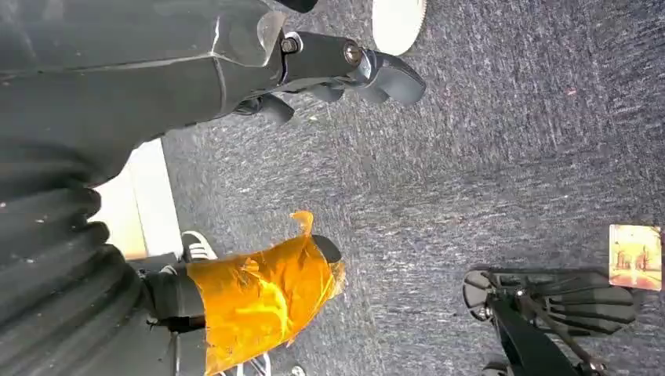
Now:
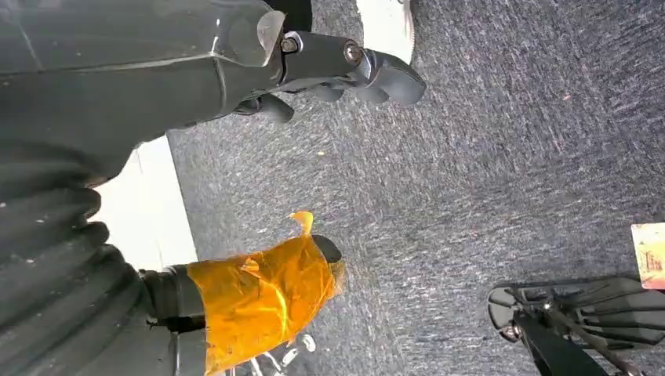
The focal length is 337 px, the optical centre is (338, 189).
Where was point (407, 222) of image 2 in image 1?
[394, 198]
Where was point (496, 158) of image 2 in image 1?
[491, 145]
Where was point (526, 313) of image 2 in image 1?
[499, 297]
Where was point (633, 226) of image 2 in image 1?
[611, 226]
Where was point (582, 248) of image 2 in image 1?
[560, 241]
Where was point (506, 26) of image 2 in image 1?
[523, 8]
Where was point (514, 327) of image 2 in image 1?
[486, 309]
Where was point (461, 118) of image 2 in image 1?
[462, 100]
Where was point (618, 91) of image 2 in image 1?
[623, 92]
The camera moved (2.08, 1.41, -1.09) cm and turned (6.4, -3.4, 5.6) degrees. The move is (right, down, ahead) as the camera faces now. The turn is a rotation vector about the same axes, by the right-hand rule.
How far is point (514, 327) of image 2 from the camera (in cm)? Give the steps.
Match in image 1: (486, 309)
Lens distortion: small
Without the rotation = (486, 309) rotated by (-6.4, 3.4, -5.6) degrees = (532, 340)
Disparity in x = 532 - 514 = 18 px
Pixels from centre = 532 - 338 = 194 px
Depth = (focal length * move right - pixels from centre * move ahead) / disparity = (337 * 2.08 - 194 * (-1.09)) / 18 = (700.96 - (-211.46)) / 18 = 912.42 / 18 = 50.7 cm
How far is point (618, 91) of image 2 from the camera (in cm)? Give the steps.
Match in image 1: (623, 92)
Lens distortion: small
Without the rotation = (623, 92) rotated by (-6.4, 3.4, -5.6) degrees = (640, 99)
Disparity in x = 640 - 618 = 22 px
Pixels from centre = 640 - 338 = 302 px
Depth = (focal length * move right - pixels from centre * move ahead) / disparity = (337 * 2.08 - 302 * (-1.09)) / 22 = (700.96 - (-329.18)) / 22 = 1030.14 / 22 = 46.8 cm
